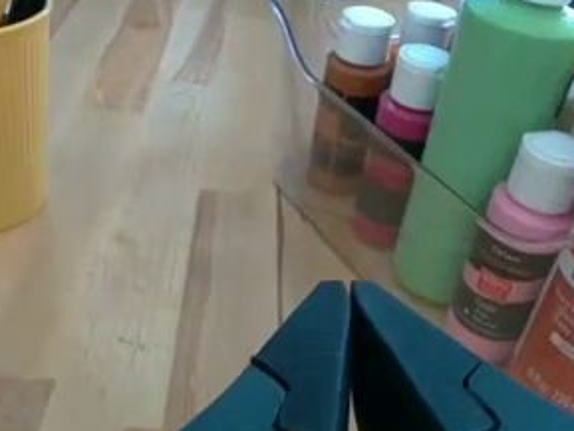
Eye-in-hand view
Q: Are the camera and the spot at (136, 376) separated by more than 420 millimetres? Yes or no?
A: No
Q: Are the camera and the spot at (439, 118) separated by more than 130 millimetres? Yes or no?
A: Yes
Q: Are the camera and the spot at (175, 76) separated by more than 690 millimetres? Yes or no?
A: No
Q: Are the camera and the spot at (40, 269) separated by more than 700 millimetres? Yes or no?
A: No
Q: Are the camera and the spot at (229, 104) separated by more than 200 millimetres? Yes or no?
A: Yes
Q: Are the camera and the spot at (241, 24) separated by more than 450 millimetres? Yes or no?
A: Yes
